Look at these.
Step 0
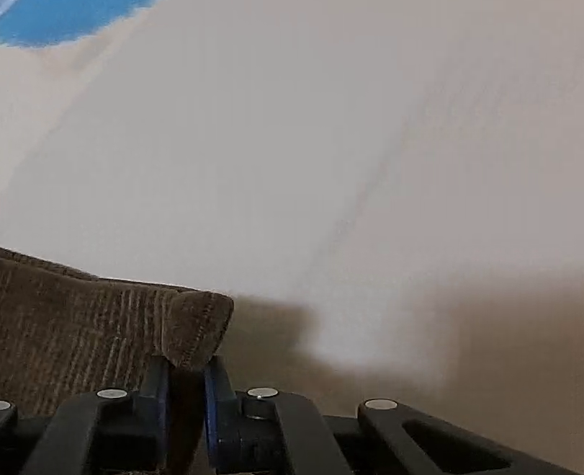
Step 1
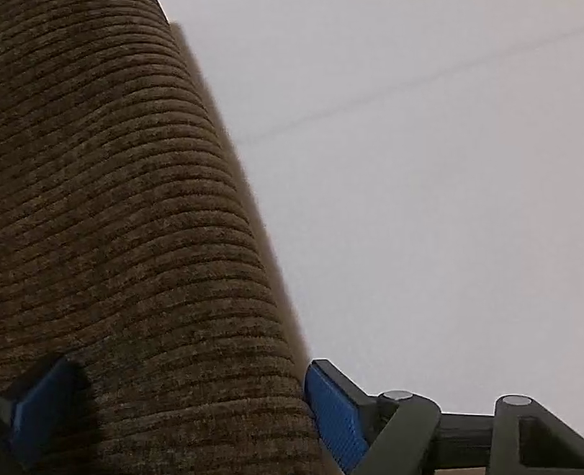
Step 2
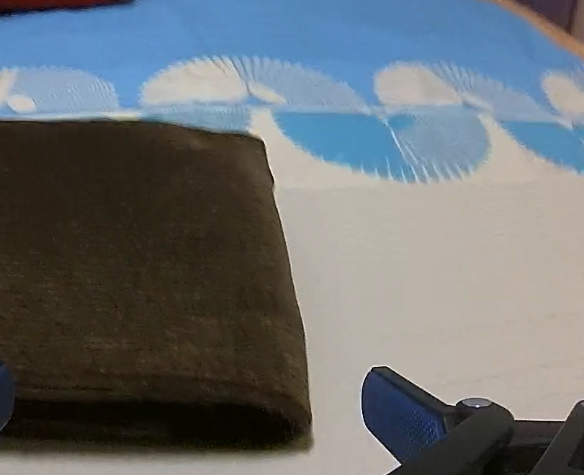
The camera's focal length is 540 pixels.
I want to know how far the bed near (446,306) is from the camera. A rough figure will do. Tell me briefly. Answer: About 39 cm from the camera.
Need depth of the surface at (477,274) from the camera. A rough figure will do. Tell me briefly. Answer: It's 42 cm away.
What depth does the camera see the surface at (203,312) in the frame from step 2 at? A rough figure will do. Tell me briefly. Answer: It's 30 cm away.
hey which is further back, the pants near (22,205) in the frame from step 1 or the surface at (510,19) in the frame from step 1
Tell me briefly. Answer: The surface at (510,19) in the frame from step 1, by depth.
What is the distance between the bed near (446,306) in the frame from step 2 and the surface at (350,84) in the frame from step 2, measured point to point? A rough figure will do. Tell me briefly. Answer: Just about 38 cm.
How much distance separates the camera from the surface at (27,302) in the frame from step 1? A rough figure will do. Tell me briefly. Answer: That's 14 cm.
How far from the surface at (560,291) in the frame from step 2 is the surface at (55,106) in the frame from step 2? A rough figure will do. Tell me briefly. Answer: Close to 56 cm.
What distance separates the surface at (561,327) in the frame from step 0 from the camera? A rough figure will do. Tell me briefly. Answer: About 21 cm from the camera.
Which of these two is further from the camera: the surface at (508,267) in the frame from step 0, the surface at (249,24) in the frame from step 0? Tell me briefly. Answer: I think the surface at (249,24) in the frame from step 0.
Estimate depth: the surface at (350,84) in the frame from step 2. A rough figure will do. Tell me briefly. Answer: Approximately 68 cm.
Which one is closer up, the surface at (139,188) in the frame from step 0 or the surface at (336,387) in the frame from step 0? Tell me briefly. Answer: The surface at (336,387) in the frame from step 0, it seems.
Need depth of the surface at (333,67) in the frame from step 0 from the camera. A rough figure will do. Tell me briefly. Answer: It's 28 cm away.
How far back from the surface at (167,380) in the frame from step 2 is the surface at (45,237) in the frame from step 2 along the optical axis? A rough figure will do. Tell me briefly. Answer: The surface at (45,237) in the frame from step 2 is 7 cm farther back.
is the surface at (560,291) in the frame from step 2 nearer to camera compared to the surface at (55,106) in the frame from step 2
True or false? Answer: True
